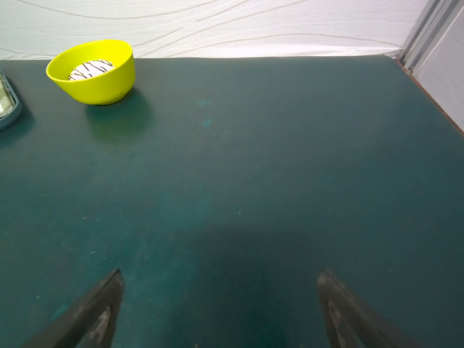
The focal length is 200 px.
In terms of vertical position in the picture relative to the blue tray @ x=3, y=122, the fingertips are further down.
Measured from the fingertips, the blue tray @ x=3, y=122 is 36.7 cm away.
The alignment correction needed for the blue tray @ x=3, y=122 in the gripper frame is 30.1 cm to the left and 2.2 cm up.
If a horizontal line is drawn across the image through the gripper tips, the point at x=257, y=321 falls below it.
